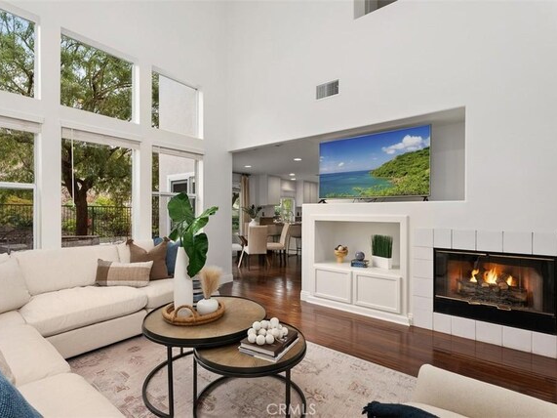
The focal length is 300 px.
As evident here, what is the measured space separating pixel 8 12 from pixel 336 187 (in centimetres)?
418

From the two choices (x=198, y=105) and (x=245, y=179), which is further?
(x=245, y=179)

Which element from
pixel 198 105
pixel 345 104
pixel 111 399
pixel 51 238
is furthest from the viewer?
pixel 198 105

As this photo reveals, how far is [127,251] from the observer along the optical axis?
140 inches

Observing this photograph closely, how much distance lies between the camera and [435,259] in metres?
3.30

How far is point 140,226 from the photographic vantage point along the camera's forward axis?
4.15 m

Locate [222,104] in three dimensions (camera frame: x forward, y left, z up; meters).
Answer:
(5.34, 0.99, 1.86)

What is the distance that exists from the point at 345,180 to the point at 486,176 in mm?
1577

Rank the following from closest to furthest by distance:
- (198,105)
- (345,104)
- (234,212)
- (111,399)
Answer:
(111,399)
(345,104)
(198,105)
(234,212)

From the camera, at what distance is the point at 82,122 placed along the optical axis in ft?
11.8

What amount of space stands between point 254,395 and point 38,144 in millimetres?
3396

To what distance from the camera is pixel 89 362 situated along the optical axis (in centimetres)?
245

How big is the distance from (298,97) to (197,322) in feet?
11.6

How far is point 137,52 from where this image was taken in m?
4.14

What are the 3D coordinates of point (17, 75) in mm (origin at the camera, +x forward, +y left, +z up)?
(3156, 2795, 1423)

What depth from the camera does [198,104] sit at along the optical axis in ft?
16.6

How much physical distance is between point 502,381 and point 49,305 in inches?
143

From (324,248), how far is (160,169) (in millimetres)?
2701

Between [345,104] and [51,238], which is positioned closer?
[51,238]

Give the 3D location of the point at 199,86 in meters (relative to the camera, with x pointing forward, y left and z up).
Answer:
(4.98, 1.32, 2.04)

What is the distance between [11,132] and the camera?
3.11 meters

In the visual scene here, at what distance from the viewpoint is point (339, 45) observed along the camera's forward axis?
13.2 ft

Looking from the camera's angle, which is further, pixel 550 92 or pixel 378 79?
pixel 378 79
